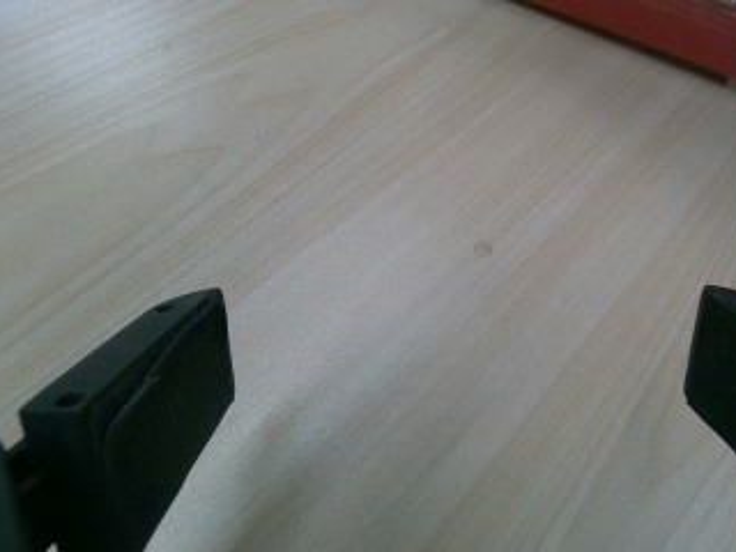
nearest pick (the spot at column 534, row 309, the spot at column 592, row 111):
spot at column 534, row 309
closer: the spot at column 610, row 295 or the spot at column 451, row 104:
spot at column 610, row 295
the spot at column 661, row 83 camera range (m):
0.20
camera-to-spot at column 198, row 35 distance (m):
0.20
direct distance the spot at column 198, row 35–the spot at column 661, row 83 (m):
0.19
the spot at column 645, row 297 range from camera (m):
0.16
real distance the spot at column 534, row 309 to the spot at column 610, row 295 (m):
0.03
